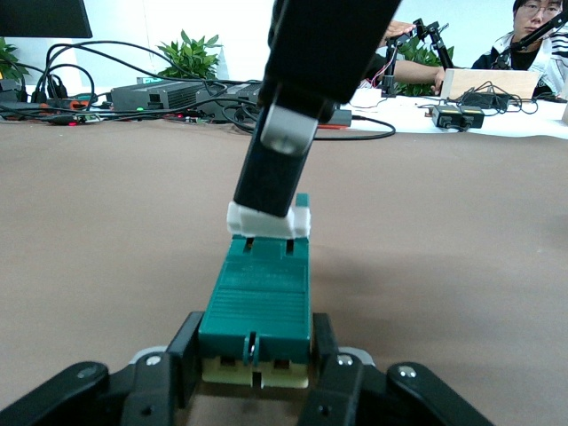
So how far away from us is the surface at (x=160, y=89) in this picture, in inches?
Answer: 26.6in.
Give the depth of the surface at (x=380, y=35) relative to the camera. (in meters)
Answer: 0.120m.
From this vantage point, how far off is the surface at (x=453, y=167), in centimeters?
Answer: 42.5cm.
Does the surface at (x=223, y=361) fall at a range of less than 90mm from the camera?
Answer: No.
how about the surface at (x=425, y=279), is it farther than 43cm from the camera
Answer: No.
